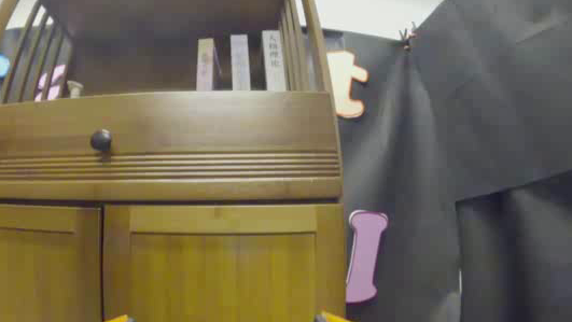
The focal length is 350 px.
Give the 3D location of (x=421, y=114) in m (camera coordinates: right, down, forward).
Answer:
(0.547, -0.213, 1.302)

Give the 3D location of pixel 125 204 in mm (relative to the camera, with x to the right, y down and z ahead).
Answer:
(-189, 57, 375)

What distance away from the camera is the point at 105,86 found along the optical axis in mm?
846

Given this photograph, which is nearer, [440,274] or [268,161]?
[268,161]

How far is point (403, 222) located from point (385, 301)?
1.019 ft

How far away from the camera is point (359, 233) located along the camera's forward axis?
1.106 metres

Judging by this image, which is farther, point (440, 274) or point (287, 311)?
point (440, 274)

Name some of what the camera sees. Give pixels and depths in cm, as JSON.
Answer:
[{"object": "dark knob", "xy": [101, 140], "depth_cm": 37.6}]

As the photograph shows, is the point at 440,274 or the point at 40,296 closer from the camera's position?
the point at 40,296

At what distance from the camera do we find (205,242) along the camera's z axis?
37.5 centimetres

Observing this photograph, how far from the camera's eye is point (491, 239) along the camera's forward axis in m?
0.916

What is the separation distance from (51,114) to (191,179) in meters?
0.229

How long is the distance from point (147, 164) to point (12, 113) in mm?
235

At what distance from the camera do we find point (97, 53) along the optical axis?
0.877 m

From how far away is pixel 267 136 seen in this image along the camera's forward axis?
43.3 cm

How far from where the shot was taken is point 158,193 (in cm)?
38.2

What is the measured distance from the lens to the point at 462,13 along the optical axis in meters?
1.055

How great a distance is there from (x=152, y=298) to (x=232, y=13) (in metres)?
0.817
